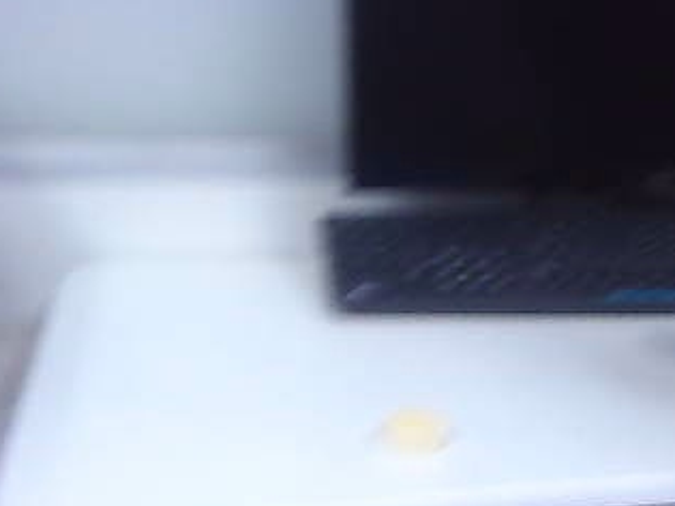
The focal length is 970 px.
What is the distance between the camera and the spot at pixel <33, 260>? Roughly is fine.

Roughly 88 centimetres.

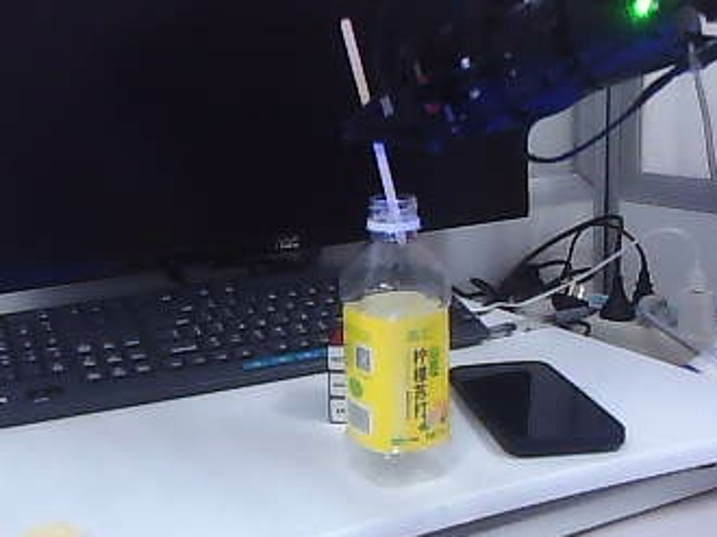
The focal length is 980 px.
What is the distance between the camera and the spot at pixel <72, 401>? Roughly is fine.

Roughly 73 centimetres.

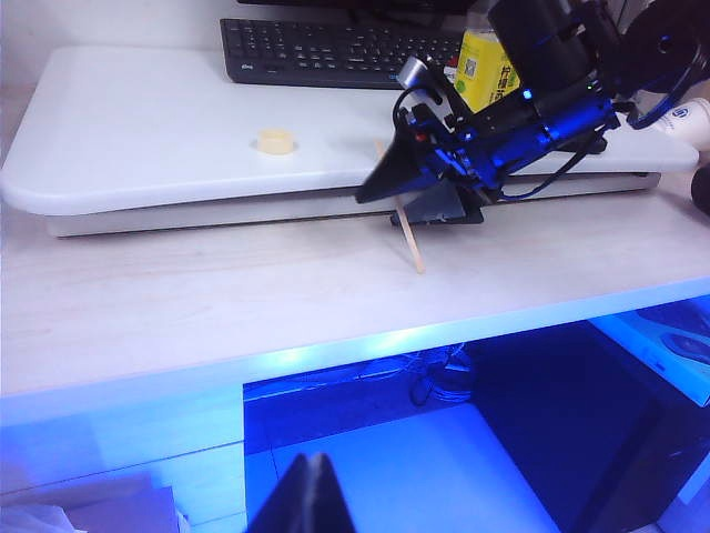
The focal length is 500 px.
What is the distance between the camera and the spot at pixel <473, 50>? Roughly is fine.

Roughly 49 centimetres.

